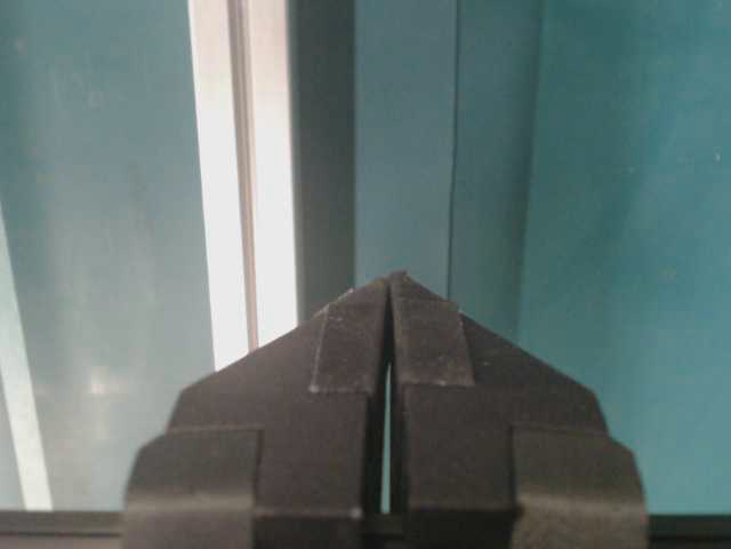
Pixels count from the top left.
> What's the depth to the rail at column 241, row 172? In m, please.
0.237 m
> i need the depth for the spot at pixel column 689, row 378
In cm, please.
33.5 cm
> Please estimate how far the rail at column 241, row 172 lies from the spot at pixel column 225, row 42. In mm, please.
39 mm
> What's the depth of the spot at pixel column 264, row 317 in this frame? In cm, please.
25.6 cm
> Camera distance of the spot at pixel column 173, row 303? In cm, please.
31.0 cm
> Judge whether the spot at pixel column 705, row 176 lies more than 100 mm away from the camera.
yep
